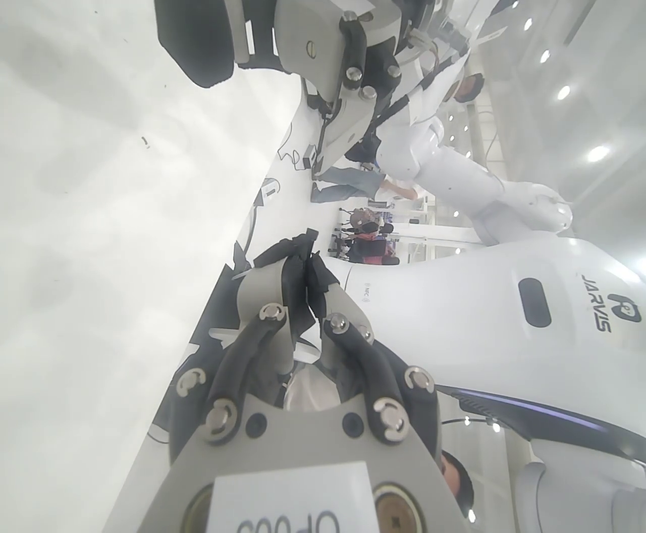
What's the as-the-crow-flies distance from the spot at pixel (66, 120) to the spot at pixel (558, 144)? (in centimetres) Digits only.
604.7
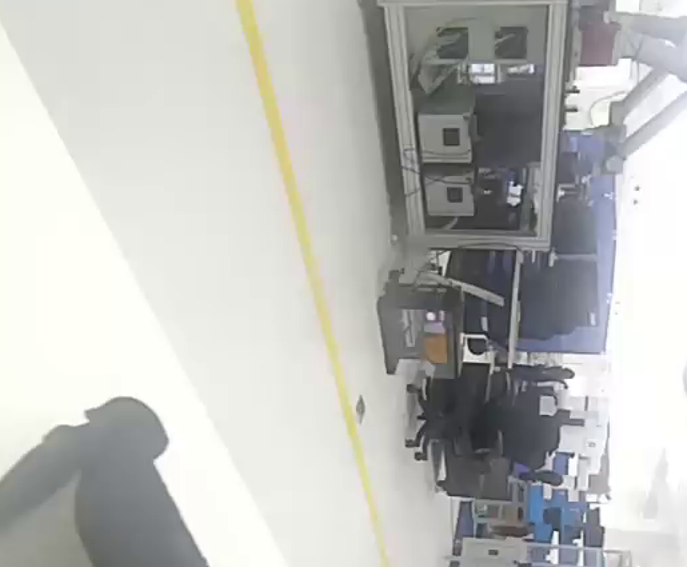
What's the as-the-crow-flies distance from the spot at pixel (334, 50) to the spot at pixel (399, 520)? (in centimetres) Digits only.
262.1
